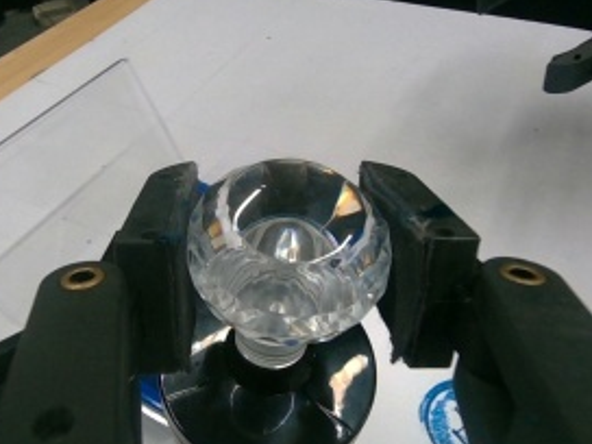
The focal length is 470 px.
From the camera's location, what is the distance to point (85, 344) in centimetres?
6.0

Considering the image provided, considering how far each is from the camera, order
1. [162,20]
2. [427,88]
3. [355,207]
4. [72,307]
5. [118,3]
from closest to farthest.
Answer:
[72,307] → [355,207] → [427,88] → [162,20] → [118,3]

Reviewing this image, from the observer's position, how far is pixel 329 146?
1.161 feet

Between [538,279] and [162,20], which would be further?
[162,20]

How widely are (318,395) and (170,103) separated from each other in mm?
333

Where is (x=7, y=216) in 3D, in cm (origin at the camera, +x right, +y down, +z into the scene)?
(-14.3, -0.3, 22.2)

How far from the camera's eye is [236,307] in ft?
0.279

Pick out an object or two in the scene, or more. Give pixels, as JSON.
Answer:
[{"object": "clear faceted knob", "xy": [288, 251]}, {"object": "transparent lid", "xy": [38, 186]}]

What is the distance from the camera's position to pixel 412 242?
0.280 ft

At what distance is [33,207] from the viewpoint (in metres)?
0.235

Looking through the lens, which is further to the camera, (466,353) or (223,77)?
(223,77)

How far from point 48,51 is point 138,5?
0.418 ft

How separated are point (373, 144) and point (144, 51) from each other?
0.248 m

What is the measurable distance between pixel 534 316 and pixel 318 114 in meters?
0.329

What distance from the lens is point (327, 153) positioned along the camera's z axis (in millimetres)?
349

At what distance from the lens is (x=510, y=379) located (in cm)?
6.6

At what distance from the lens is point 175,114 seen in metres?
0.381

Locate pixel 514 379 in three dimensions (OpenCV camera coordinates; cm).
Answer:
(2.9, 2.1, 6.5)
